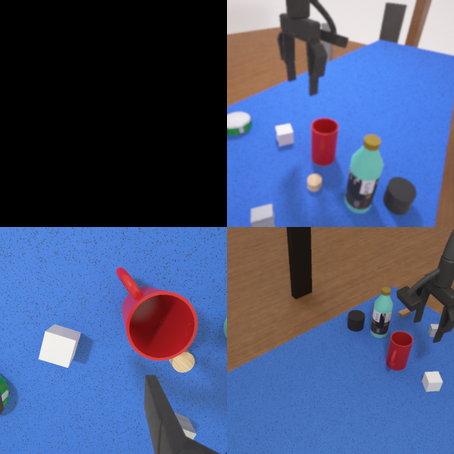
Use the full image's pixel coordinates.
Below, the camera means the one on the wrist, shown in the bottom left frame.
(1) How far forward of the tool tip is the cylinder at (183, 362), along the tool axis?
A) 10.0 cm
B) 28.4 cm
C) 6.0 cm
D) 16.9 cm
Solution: D
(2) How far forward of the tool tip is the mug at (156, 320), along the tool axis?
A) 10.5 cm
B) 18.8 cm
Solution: B
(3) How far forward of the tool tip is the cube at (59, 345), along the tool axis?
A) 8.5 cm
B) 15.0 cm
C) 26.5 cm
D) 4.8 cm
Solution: B
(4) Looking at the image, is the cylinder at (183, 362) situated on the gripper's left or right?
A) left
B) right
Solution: B
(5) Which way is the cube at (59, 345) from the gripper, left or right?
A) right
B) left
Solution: B
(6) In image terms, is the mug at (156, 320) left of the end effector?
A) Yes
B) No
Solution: B
